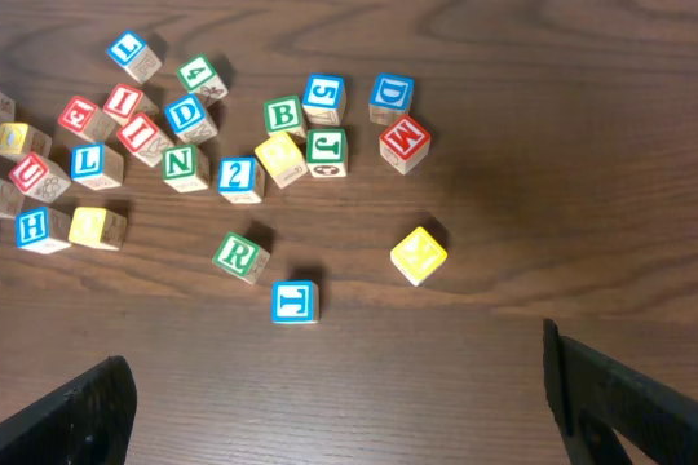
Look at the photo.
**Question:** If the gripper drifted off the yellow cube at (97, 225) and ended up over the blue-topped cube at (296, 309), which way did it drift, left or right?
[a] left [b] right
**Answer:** b

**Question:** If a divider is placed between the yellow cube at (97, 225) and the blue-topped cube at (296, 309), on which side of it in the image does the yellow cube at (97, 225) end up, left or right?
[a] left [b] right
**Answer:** a

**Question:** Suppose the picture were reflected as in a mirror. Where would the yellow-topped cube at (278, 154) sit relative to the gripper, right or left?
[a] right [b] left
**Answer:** a

